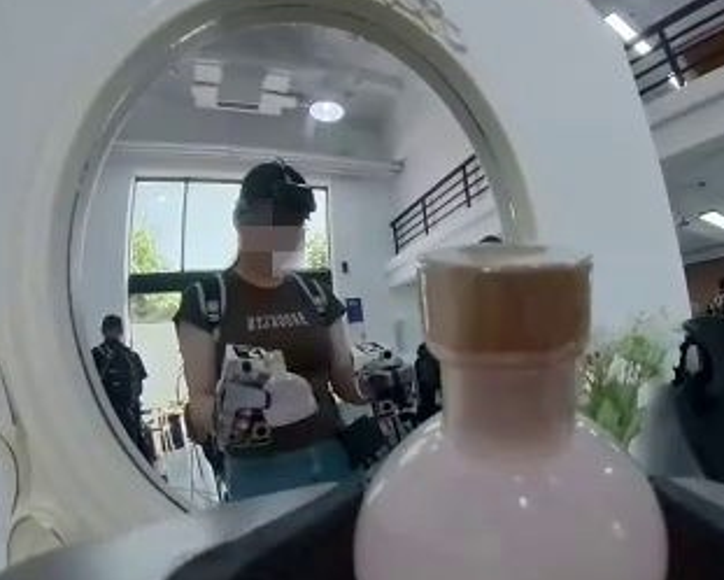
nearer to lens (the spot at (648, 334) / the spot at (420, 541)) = The spot at (420, 541)
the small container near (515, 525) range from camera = 6 cm
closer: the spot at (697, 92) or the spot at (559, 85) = The spot at (559, 85)
